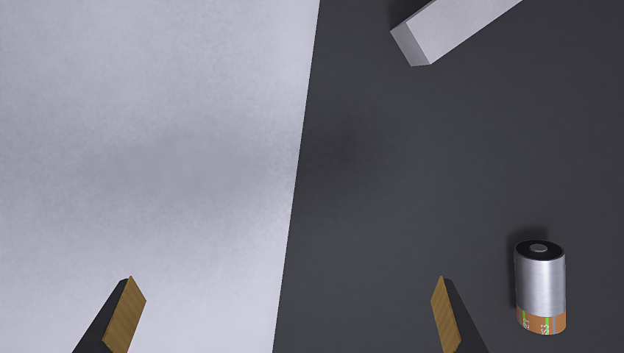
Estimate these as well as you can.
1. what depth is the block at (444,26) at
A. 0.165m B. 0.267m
A
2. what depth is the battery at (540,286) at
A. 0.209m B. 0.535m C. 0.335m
A
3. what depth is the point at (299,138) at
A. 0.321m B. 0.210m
B
